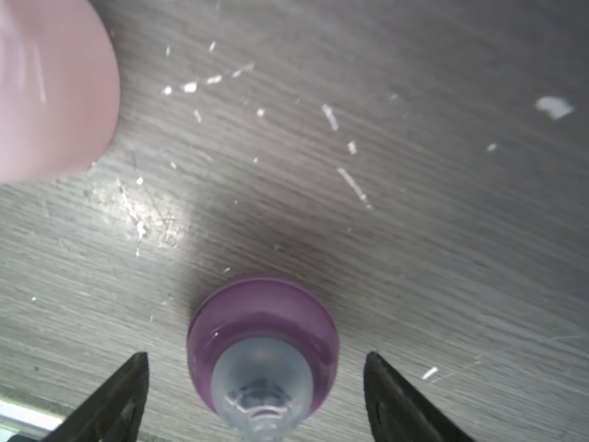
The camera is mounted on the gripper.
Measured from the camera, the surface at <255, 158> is 3.7 inches away.
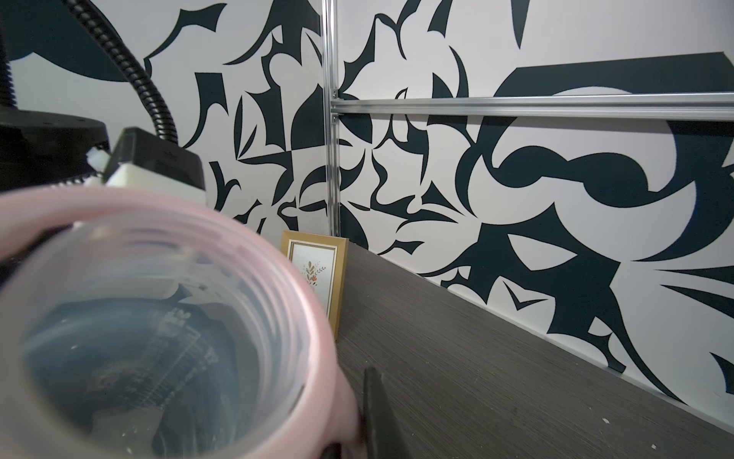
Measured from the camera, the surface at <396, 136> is 26.6 inches away.
